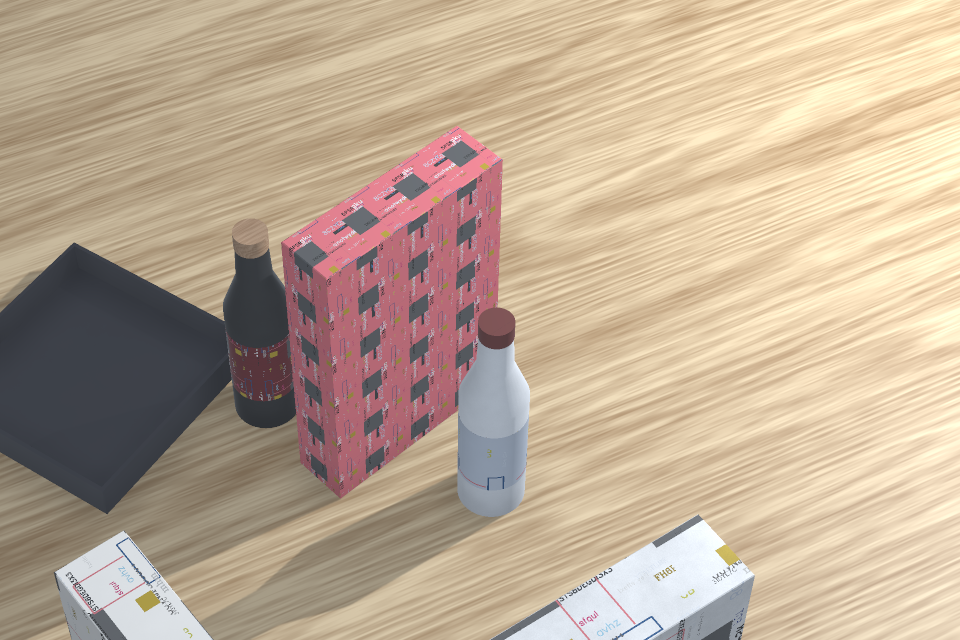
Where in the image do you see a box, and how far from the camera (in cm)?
(391, 306), 165.4 cm

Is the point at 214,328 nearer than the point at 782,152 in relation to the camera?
Yes

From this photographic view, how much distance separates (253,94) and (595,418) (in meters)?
0.544

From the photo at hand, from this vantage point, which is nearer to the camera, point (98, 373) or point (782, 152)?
point (98, 373)

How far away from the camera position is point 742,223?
6.585ft

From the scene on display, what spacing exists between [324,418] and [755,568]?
1.293 ft

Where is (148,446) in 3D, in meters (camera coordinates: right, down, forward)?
(-0.293, 0.112, 1.782)

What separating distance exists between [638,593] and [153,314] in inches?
24.31

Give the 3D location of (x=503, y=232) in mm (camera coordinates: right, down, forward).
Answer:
(23, -86, 1994)

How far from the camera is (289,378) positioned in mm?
1798

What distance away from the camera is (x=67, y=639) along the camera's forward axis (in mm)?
1688

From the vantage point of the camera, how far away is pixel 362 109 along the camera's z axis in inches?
82.80

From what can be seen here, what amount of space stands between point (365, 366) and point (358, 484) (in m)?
0.156

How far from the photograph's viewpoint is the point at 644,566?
1.541 meters

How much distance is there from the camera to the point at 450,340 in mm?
1761

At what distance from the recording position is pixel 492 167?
1642 mm

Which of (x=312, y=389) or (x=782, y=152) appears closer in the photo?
(x=312, y=389)

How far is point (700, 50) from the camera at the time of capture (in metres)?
2.170
